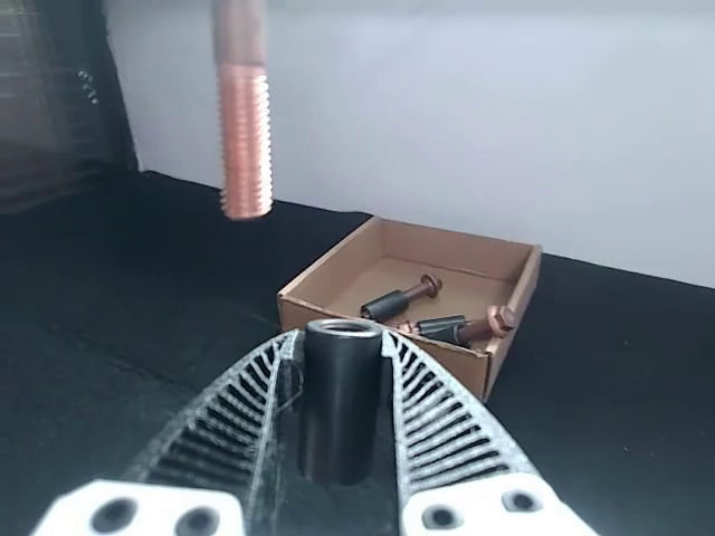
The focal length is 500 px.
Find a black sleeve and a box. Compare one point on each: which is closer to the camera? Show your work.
Black sleeve: pixel (344, 398), depth ~ 11.9 cm
Box: pixel (514, 307), depth ~ 32.6 cm
Depths: 11.9 < 32.6
Closer to the camera: black sleeve
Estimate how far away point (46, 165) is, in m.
0.63
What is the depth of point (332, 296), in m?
0.40
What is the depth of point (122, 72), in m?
0.65
